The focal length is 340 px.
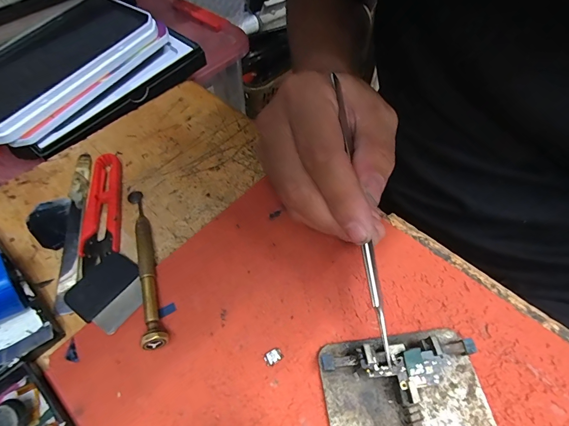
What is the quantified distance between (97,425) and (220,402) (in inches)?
2.38

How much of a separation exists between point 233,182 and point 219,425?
0.514ft

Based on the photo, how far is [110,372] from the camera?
180 millimetres

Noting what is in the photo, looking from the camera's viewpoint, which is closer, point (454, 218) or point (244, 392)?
point (244, 392)

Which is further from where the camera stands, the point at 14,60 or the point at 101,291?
the point at 14,60

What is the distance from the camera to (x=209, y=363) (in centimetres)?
18.3

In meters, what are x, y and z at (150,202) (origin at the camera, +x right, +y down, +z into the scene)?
(-0.098, -0.008, 0.247)

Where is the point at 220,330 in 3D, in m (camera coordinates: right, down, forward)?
(-0.037, 0.067, 0.193)

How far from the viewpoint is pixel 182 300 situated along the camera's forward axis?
202mm

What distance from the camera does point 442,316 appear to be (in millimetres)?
198

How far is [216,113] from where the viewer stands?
29.8 cm

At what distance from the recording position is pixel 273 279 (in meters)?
0.21

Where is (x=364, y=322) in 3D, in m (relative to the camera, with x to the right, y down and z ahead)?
(0.046, 0.064, 0.196)

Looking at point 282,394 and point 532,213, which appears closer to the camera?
point 282,394

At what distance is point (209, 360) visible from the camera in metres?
0.18

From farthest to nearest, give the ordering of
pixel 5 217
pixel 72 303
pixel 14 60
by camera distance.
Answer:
pixel 14 60, pixel 5 217, pixel 72 303

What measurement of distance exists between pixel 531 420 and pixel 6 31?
555 mm

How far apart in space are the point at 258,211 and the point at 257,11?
46.8cm

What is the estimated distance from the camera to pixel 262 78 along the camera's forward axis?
0.50 m

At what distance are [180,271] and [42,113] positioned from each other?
178mm

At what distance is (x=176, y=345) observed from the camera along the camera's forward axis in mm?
187

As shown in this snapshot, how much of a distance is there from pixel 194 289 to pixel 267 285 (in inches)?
1.73

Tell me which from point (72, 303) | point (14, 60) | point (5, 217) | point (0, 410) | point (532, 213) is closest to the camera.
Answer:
point (0, 410)
